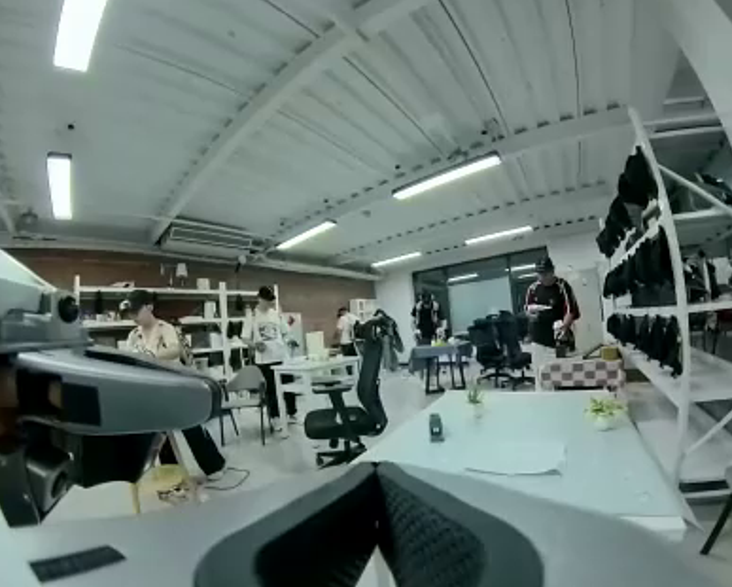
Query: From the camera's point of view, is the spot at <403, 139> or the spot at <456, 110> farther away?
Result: the spot at <403, 139>
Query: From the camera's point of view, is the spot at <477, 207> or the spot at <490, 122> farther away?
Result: the spot at <477, 207>
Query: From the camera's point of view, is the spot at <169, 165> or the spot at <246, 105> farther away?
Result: the spot at <169, 165>
